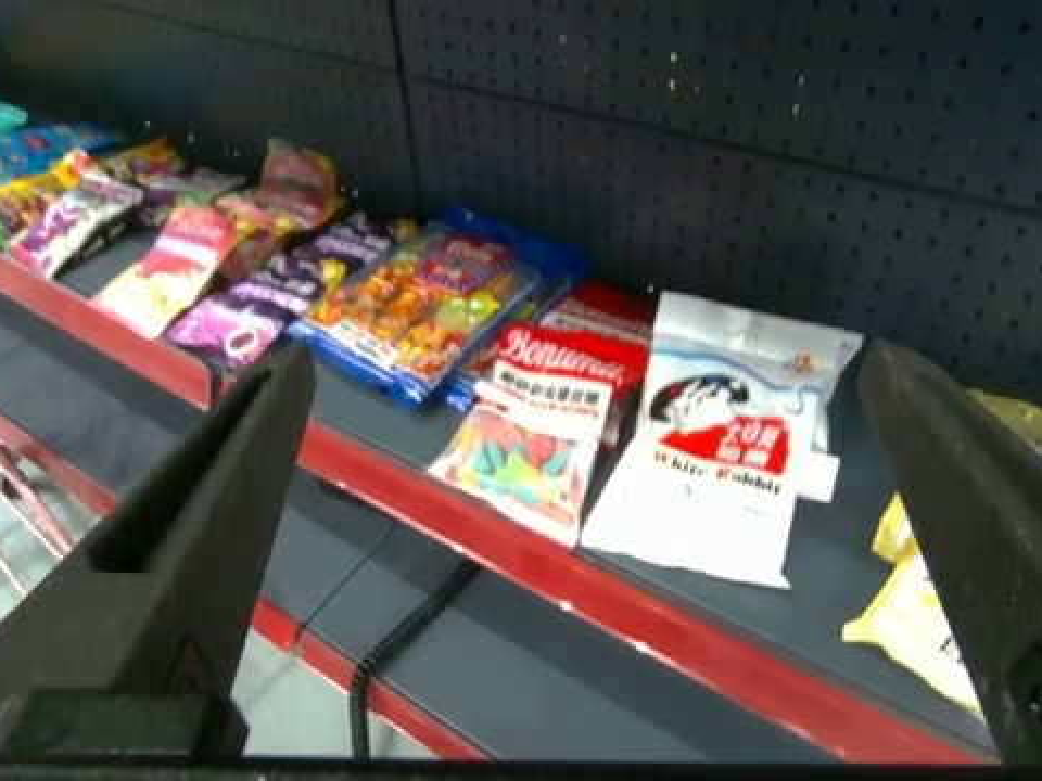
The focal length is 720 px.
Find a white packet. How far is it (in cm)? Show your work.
Pixel: (713, 476)
Endpoints: (640, 419), (833, 468)
Size in pixels = sqrt((833 - 640)^2 + (468 - 419)^2) = 199 px
Real size ≈ 13.7 cm
Depth = focal length * real size / size in pixels = 720 * 13.7 / 199 = 49.6 cm
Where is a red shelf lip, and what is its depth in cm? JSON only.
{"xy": [804, 703], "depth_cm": 43.8}
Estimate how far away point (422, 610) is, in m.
0.886
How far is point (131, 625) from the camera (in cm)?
7.2
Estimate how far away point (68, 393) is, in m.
1.178
